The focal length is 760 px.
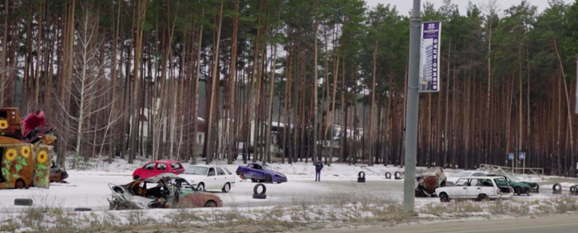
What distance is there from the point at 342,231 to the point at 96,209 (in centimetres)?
956

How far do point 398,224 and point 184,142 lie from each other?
185 feet

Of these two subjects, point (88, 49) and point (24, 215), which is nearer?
point (24, 215)

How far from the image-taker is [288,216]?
2163 cm

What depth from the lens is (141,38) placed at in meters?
67.3

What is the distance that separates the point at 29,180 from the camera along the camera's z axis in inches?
1398

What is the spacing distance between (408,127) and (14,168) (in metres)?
19.8

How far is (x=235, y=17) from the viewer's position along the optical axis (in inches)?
2754

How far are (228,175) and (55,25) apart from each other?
31518mm

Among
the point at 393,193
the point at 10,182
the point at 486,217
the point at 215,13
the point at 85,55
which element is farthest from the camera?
the point at 215,13

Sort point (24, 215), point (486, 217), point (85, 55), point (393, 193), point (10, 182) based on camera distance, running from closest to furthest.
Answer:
point (24, 215) < point (486, 217) < point (10, 182) < point (393, 193) < point (85, 55)

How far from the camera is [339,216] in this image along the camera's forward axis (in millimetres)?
22097

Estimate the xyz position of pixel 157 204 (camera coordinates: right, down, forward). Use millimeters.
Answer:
(-4215, 2878, 25853)

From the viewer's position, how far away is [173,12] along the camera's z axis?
69519mm

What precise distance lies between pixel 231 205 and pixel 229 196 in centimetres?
1147

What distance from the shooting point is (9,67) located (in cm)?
5638

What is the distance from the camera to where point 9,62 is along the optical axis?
6321 cm

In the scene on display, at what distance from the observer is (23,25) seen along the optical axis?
225 feet

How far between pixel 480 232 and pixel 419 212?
209 inches

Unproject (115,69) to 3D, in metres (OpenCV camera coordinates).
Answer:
(-13.91, -3.87, 64.81)

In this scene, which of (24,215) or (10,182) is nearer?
(24,215)

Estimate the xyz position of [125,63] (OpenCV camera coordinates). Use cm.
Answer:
(-1600, -529, 7919)

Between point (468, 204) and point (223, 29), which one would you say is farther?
point (223, 29)
